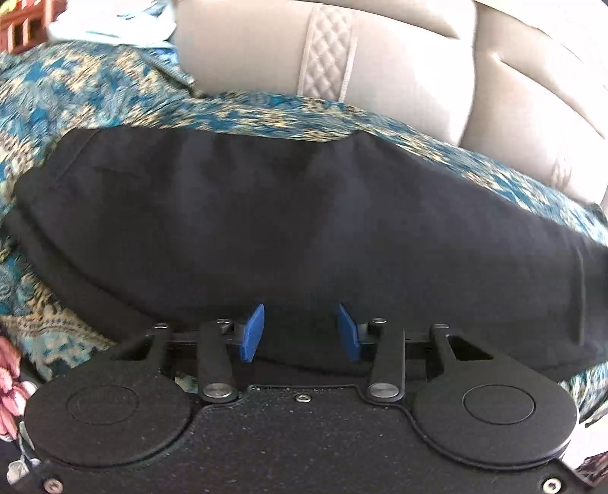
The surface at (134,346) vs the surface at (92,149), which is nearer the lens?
surface at (134,346)
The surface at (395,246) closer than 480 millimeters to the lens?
Yes
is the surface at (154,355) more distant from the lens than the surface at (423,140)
No
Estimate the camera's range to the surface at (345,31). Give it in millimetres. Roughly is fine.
422
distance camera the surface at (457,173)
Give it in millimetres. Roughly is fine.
334
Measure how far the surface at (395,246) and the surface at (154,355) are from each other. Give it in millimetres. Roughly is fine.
190
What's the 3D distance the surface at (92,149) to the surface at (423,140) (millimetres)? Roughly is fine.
477
